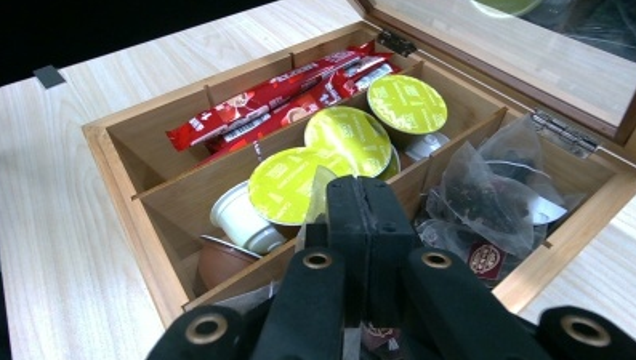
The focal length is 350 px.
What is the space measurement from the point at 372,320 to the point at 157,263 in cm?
10.7

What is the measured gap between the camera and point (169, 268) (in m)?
0.15

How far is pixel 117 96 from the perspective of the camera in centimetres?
36.3

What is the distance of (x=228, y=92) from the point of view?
24.7 centimetres

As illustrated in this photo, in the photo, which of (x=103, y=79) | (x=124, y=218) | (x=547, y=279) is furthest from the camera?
(x=103, y=79)

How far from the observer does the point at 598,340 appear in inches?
2.07

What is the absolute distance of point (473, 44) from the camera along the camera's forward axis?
21.3 cm

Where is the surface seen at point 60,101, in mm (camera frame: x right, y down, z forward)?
(-266, -81, 361)

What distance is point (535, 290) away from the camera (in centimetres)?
13.7

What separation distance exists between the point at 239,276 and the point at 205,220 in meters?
0.08

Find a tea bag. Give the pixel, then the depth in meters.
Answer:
(474, 188), 0.179 meters

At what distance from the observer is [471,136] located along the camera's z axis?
7.98 inches

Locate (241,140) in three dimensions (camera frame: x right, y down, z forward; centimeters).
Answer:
(-4.7, -2.5, 21.5)

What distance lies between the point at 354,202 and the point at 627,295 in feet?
0.73

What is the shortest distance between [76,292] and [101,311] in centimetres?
2.5

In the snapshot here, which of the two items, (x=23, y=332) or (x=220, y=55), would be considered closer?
(x=23, y=332)

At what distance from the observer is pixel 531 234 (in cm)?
16.1

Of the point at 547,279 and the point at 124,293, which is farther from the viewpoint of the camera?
the point at 124,293
